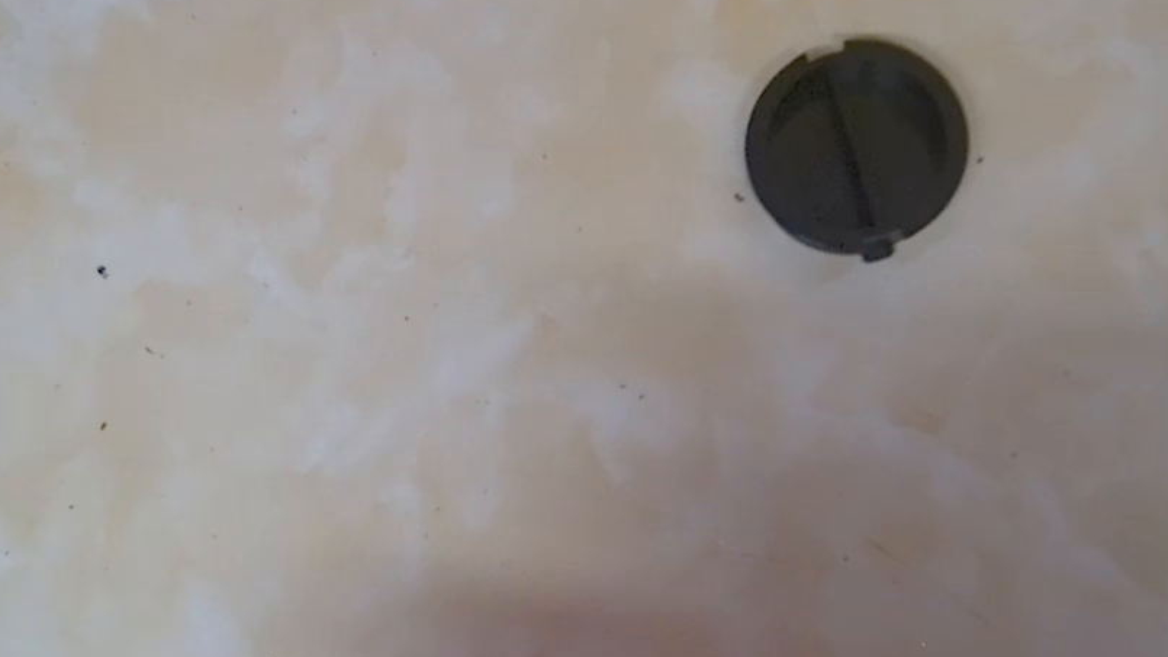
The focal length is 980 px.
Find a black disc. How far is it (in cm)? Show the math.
Pixel: (861, 135)
Opposite edges: (790, 62), (922, 228)
Span in the image = √((922 − 790)² + (228 − 62)²) = 212 px
True span ≈ 3.7 cm
Depth = focal length × true span / span in the image = 980 × 3.7 / 212 = 17.1 cm
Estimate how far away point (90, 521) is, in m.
0.199
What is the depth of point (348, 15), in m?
0.209
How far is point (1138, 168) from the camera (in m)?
0.169
